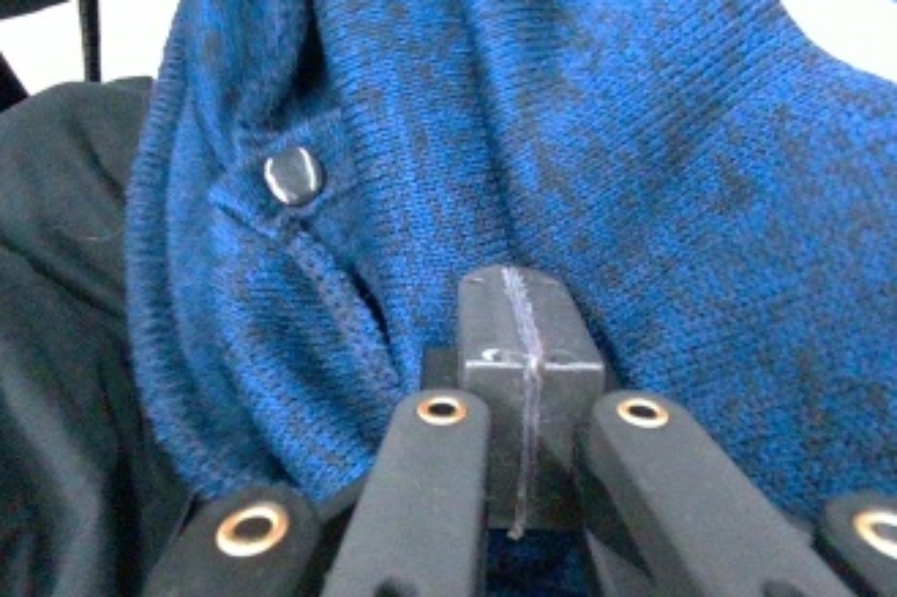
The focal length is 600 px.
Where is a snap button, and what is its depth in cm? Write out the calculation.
Pixel: (293, 170)
Edge pixels: (274, 194), (312, 156)
Size in pixels = √((312 − 274)² + (194 − 156)²) = 54 px
True size ≈ 1.3 cm
Distance = focal length × true size ÷ size in pixels = 600 × 1.3 ÷ 54 = 14.4 cm
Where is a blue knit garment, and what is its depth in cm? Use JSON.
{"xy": [598, 113], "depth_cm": 12.6}
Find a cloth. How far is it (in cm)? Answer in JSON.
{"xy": [28, 505], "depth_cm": 17.8}
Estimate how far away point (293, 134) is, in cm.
14.7
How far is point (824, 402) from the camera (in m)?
0.108
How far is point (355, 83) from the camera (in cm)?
13.5
